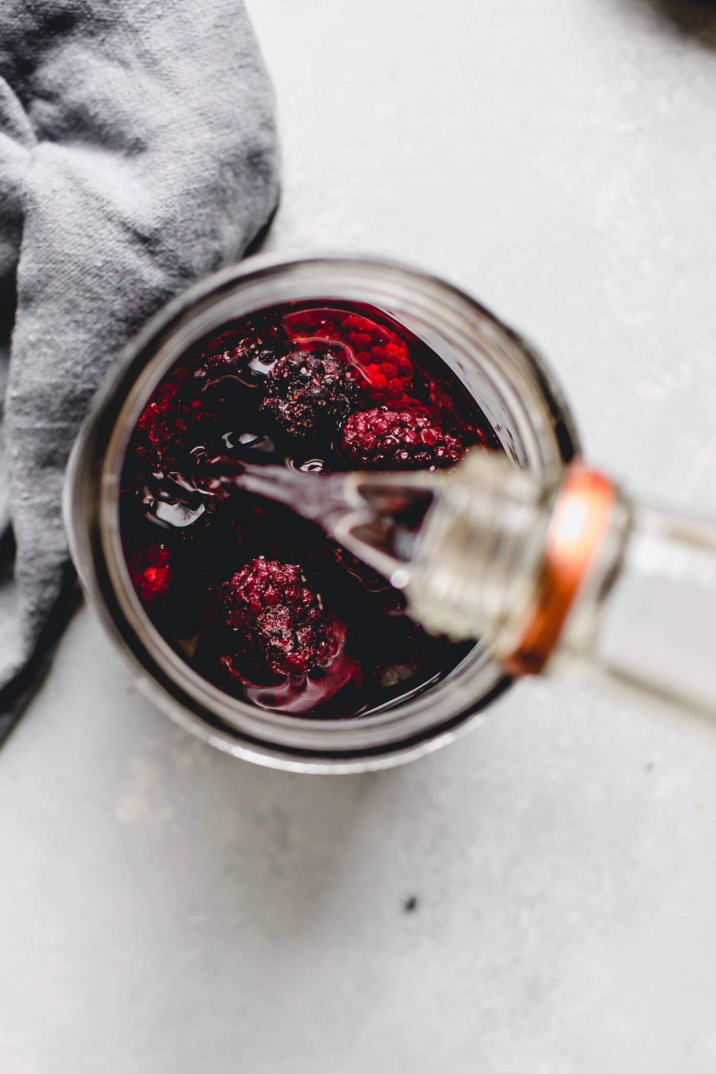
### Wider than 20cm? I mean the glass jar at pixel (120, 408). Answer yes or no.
No.

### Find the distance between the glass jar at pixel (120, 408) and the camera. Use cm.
21.6cm, roughly.

